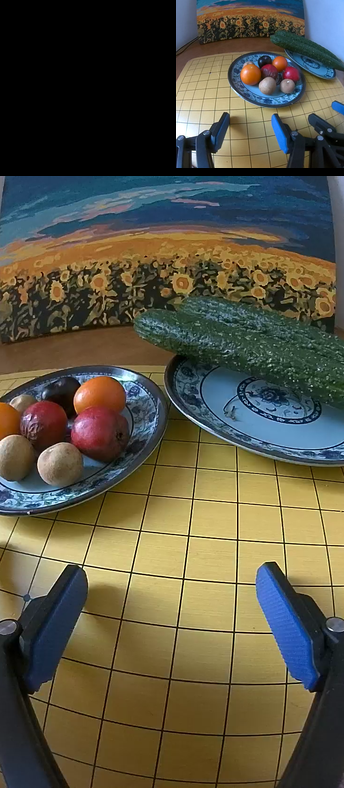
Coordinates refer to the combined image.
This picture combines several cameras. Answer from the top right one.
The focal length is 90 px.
What depth does the camera see the sunflower painting at 250,16 at? I need it in mm. Leave out the unit. -> 287
Which of the spot at pixel 213,44 or the blue-patterned plate at 253,99 is the shorter distance from the camera? -> blue-patterned plate at 253,99
What distance separates the yellow grid board at 201,94 from the camera? I need it in mm. Leave out the unit. -> 135
Let me know whether the dark plum at 264,61 is farther from the camera than 90 millimeters. -> yes
Does the camera see the spot at pixel 294,121 from a shorter distance than the spot at pixel 272,152? -> no
Looking at this photo, what's the depth of the spot at pixel 197,58? I need it in mm. Leave out the unit. -> 209
